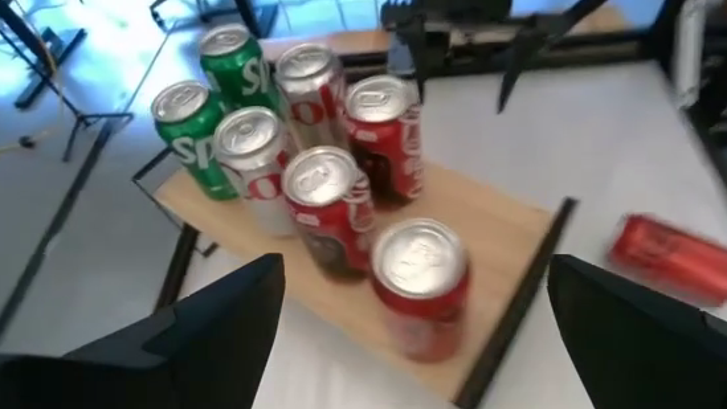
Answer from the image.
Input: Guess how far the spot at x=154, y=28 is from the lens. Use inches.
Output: about 102.6 inches
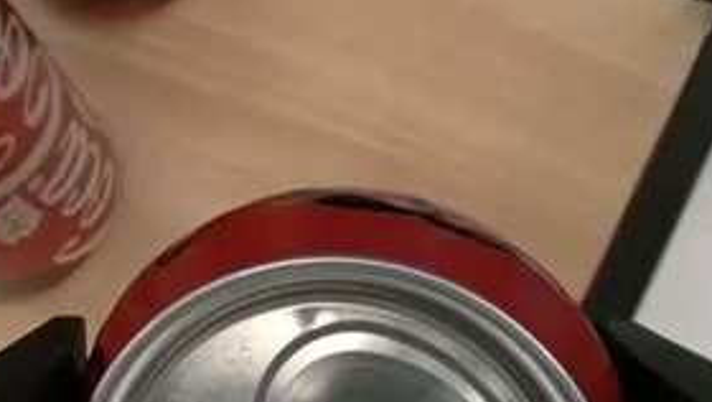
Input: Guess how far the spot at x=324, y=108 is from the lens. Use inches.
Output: about 8.9 inches
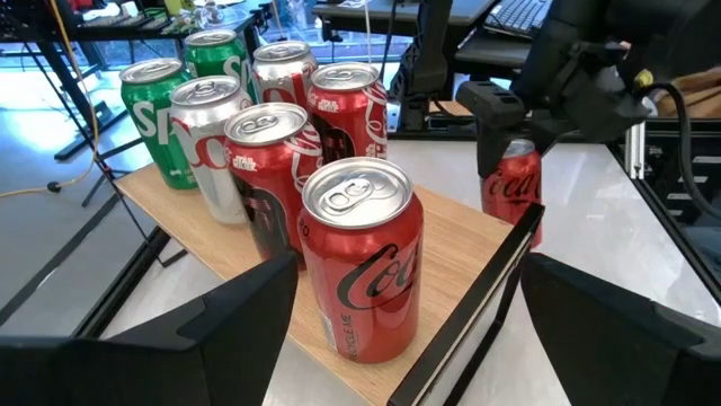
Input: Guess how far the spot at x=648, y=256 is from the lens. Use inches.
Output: about 18.6 inches
